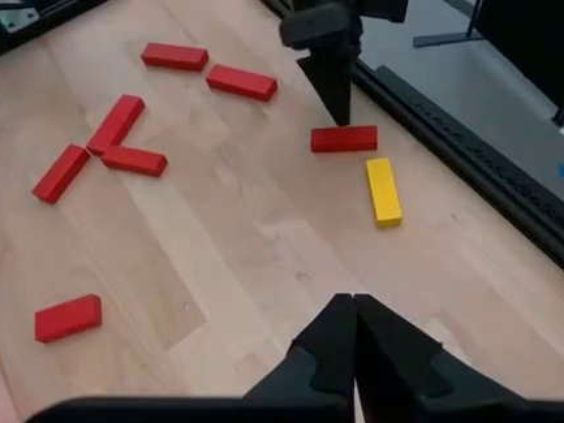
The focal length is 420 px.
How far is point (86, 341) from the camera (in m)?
0.417
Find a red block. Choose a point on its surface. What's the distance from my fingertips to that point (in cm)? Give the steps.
Where the fingertips would meet: at (358, 308), depth ≈ 10.9 cm
Red block: at (73, 316), depth ≈ 41.9 cm
Forward = object depth - fingertip depth = 41.9 - 10.9 = 31.0 cm
Right of the fingertips ≈ -25.5 cm
Down from the fingertips ≈ 6.2 cm
Distance = √(forward² + right² + down²) = √(31.0² + (-25.5)² + 6.2²) = 40.6 cm
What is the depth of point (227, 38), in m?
0.599
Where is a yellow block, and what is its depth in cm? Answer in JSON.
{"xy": [380, 175], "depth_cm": 45.5}
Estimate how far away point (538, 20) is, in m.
1.396
